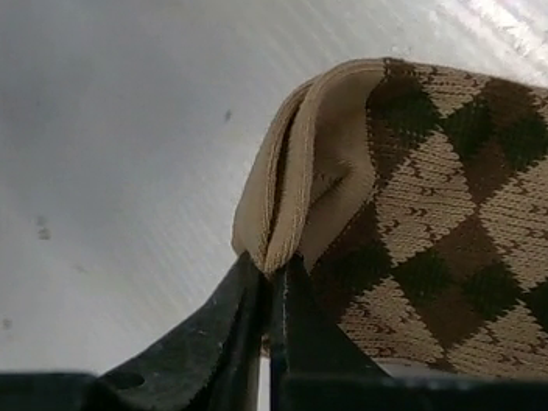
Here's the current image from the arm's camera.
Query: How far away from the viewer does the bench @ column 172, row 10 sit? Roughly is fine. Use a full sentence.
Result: In camera coordinates, the bench @ column 172, row 10 has a depth of 198 millimetres.
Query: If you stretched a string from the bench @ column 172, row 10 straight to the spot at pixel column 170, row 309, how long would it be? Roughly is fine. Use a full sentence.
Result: Measured in 3D, the distance from the bench @ column 172, row 10 to the spot at pixel column 170, row 309 is 97 millimetres.
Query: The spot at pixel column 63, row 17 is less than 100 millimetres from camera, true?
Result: no
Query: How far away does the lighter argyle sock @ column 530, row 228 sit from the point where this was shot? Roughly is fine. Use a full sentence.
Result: Along the camera's viewing axis, the lighter argyle sock @ column 530, row 228 is 147 millimetres out.
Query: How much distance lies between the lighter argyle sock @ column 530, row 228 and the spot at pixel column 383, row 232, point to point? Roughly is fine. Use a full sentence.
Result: distance from the lighter argyle sock @ column 530, row 228 to the spot at pixel column 383, row 232 is roughly 36 millimetres
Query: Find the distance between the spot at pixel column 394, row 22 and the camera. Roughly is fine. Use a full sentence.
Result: The distance between the lens and the spot at pixel column 394, row 22 is 168 millimetres.
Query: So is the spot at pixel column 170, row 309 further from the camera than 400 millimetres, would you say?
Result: no
